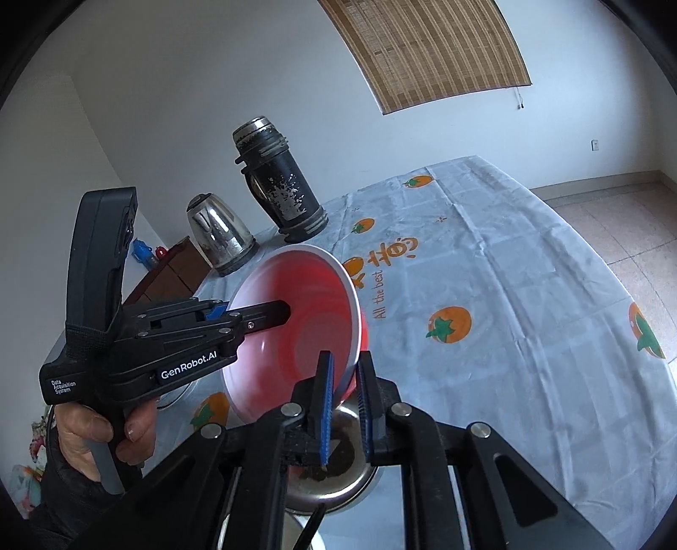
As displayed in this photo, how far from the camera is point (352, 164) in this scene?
1718 mm

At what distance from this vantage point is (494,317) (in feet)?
0.854

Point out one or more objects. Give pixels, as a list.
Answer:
- steel bowl (339, 478)

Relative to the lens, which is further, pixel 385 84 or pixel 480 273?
pixel 385 84

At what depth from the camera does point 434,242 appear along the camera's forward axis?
409mm

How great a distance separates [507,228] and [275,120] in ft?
5.862

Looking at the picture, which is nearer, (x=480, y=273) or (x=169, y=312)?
(x=169, y=312)

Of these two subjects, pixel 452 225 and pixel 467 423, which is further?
pixel 452 225

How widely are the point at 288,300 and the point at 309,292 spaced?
18 millimetres

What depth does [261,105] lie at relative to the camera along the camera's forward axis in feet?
4.755

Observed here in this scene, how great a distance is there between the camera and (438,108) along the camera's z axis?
52.75 inches

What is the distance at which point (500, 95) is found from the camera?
115.0 centimetres

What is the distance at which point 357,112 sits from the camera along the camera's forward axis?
1455mm

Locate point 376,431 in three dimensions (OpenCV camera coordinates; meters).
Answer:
(0.011, 0.044, 0.073)

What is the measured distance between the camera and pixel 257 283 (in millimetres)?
184

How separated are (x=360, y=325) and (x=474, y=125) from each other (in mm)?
1925

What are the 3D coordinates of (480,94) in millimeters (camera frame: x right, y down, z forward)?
(950, -1333, 1194)

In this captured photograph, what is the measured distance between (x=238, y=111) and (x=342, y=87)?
79.0cm
